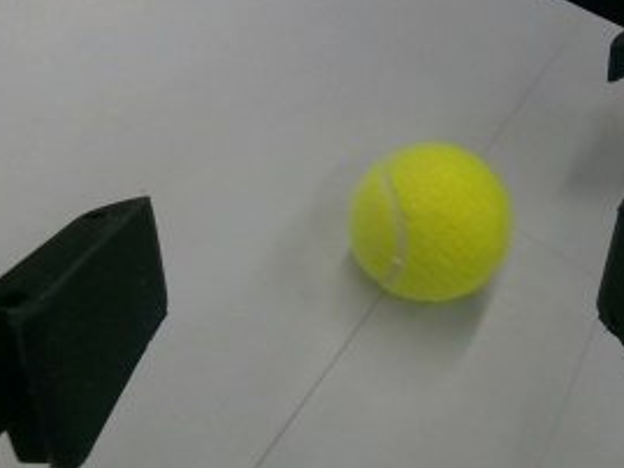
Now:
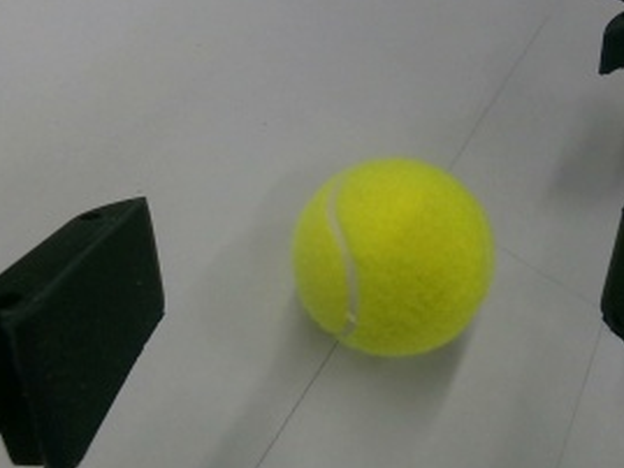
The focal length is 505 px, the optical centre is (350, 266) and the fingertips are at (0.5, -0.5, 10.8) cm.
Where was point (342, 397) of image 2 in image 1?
[384, 339]
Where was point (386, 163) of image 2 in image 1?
[427, 143]
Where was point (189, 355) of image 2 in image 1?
[258, 303]
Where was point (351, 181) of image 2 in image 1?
[400, 155]
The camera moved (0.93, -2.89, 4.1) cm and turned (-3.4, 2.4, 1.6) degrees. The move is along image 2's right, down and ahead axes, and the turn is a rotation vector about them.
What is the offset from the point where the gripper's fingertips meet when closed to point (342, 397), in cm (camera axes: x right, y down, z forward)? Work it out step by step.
Match in image 1: (384, 339)
Lens distortion: small
Corrected for the turn = (384, 339) rotated by (3.4, -2.4, -1.6) degrees = (364, 308)
Shift in y = 308 - 397 = -89 px
Pixels from centre = 308 - 266 = 42 px
Depth = (focal length * move down - pixels from centre * move ahead) / shift = (505 * (-2.89) - 42 * 4.1) / (-89) = (-1459.45 - 172.2) / (-89) = -1631.65 / (-89) = 18.3 cm
Right of the camera = (x - centre x) * depth / focal length = (342 - 350) * 18.3 / 505 = -0.3 cm
Down from the camera = (y - centre y) * depth / focal length = (397 - 266) * 18.3 / 505 = 4.7 cm
From the fingertips = (right, down, depth) - fingertips = (-0.3, 4.7, 18.3) - (0.5, -0.5, 10.8) = (-0.8, 5.2, 7.5) cm
Would closing now pinch that exact spot? no
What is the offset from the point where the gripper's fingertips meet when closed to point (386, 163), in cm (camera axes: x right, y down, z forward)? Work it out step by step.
Match in image 1: (427, 143)
Lens distortion: small
Corrected for the turn = (427, 143) rotated by (3.4, -2.4, -1.6) degrees = (403, 110)
Shift in y = 110 - 163 = -53 px
Pixels from centre = 110 - 266 = -156 px
Depth = (focal length * move down - pixels from centre * move ahead) / shift = (505 * (-2.89) - (-156) * 4.1) / (-53) = (-1459.45 - (-639.6)) / (-53) = -819.85 / (-53) = 15.5 cm
Right of the camera = (x - centre x) * depth / focal length = (386 - 350) * 15.5 / 505 = 1.1 cm
Down from the camera = (y - centre y) * depth / focal length = (163 - 266) * 15.5 / 505 = -3.2 cm
From the fingertips = (right, down, depth) - fingertips = (1.1, -3.2, 15.5) - (0.5, -0.5, 10.8) = (0.6, -2.7, 4.7) cm
Would closing now pinch that exact spot? no
